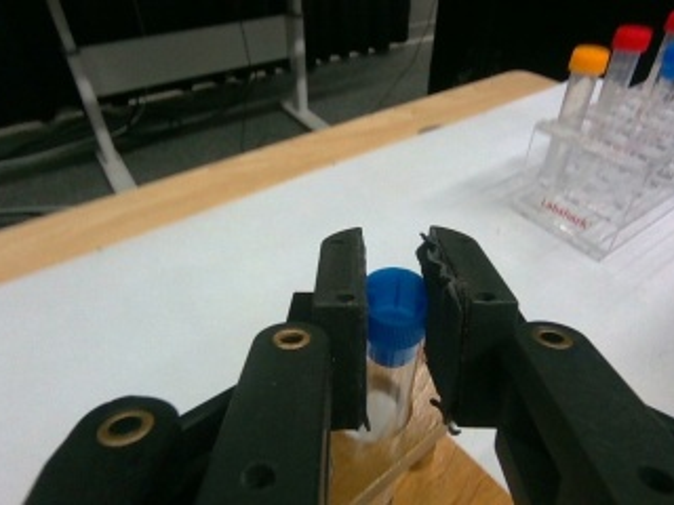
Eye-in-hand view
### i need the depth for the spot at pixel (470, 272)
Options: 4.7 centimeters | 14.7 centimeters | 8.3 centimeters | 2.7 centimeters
8.3 centimeters

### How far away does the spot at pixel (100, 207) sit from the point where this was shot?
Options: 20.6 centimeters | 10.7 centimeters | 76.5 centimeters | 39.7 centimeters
39.7 centimeters

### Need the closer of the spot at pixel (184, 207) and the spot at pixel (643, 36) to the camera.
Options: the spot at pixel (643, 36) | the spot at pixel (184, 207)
the spot at pixel (643, 36)

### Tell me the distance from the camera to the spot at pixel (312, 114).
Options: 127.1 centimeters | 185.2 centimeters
185.2 centimeters

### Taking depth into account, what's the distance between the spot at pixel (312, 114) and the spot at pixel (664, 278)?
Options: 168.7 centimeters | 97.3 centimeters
168.7 centimeters

